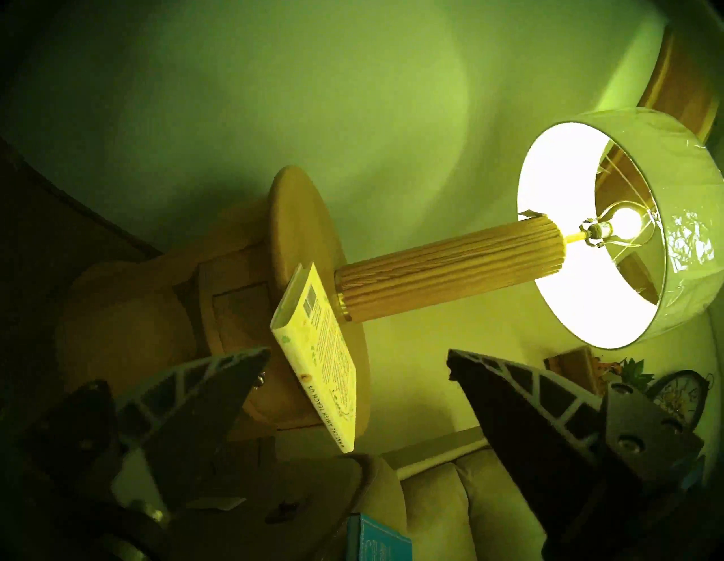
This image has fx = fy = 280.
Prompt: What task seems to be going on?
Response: Picking up or placing a book

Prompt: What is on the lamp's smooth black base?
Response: The base is ribbed and wood-coloured, not smooth black

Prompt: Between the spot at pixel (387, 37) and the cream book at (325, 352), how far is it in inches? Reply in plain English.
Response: Straight line: 20.9 inches.

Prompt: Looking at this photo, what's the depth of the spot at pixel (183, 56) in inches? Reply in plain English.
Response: That's 15.1 inches.

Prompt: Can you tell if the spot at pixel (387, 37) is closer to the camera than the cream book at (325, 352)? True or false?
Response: False.

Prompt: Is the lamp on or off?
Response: The lamp is on.

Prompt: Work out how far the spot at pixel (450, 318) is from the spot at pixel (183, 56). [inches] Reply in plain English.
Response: Roughly 51.2 inches.

